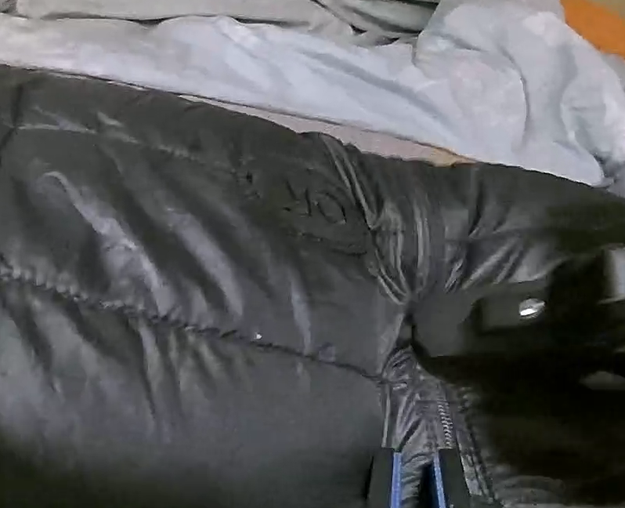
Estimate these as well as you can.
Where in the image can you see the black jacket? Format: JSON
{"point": [93, 256]}

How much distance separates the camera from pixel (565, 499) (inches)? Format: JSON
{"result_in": 4.3}

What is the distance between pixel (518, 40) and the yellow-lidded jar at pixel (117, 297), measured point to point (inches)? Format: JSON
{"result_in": null}

